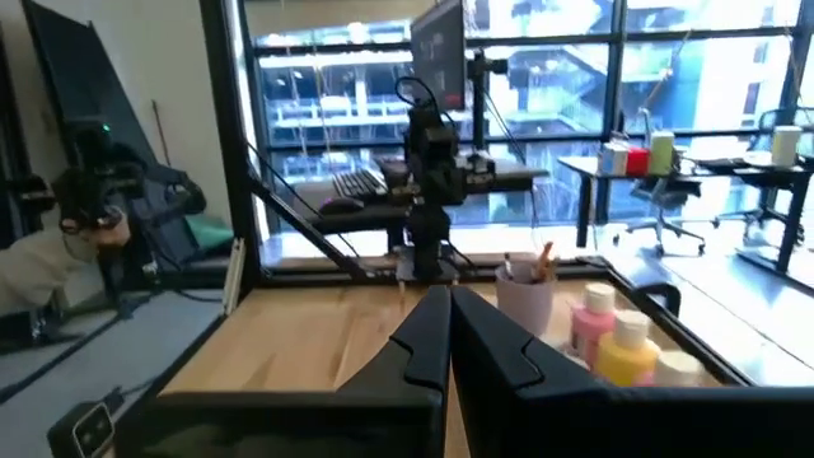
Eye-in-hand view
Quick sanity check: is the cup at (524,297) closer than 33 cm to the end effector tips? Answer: no
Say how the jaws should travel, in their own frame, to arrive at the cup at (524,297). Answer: right: 12.5 cm, down: 20.6 cm, forward: 35.9 cm
